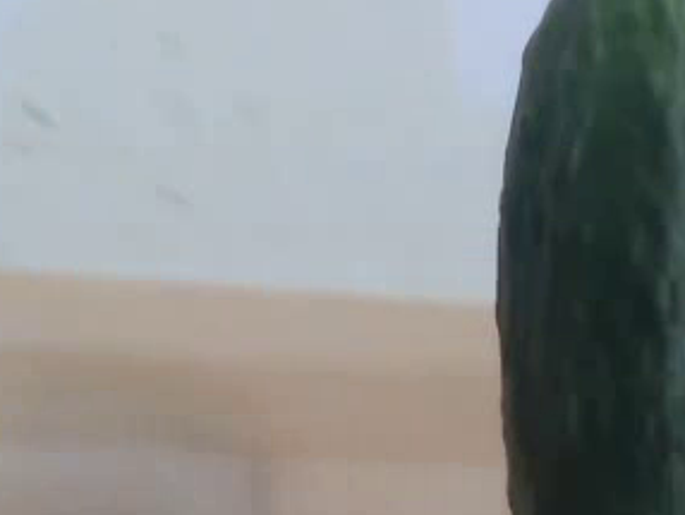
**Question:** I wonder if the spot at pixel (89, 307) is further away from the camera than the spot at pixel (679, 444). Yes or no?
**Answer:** Yes.

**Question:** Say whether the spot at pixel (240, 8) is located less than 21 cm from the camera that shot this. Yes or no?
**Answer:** No.

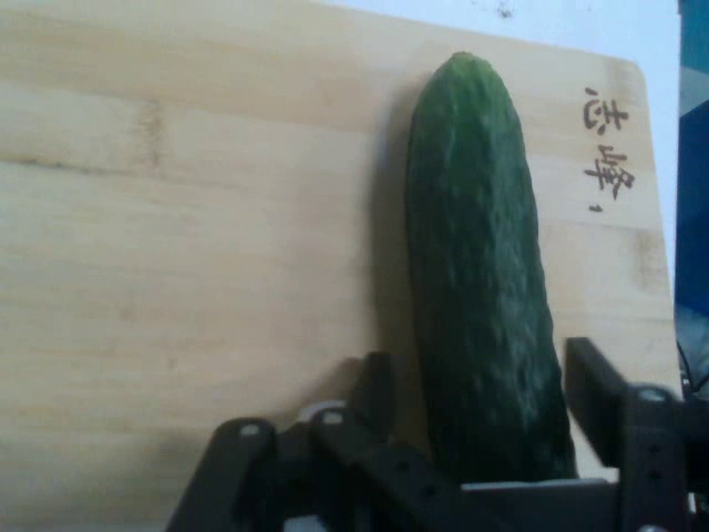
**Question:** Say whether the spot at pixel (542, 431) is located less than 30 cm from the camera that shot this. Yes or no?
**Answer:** Yes.

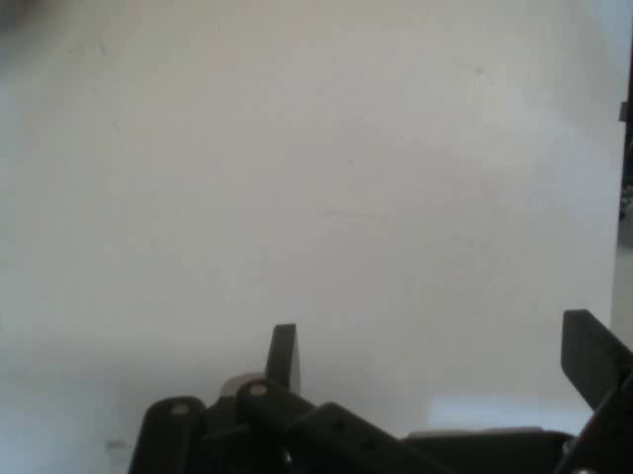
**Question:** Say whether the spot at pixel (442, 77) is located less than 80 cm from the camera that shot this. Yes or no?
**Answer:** Yes.

